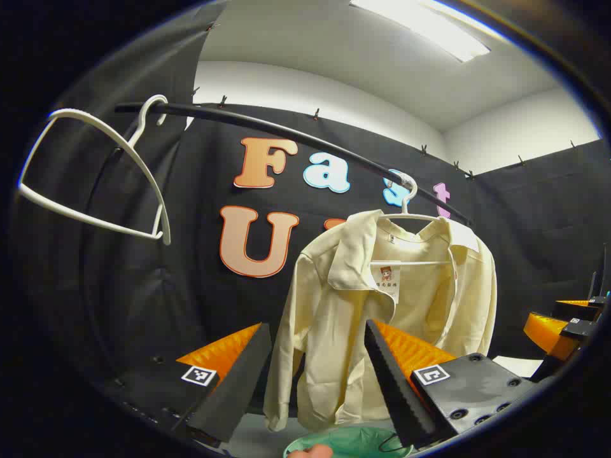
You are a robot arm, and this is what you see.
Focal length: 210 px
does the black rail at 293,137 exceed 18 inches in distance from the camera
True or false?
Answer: False.
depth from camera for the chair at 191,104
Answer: I can't answer that: there isn't a chair in the photo.
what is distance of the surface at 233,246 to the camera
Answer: Around 32.2 inches.
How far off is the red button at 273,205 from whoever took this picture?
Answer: I can't find the red button in this picture.
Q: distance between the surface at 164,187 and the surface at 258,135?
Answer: Around 21.4 inches.
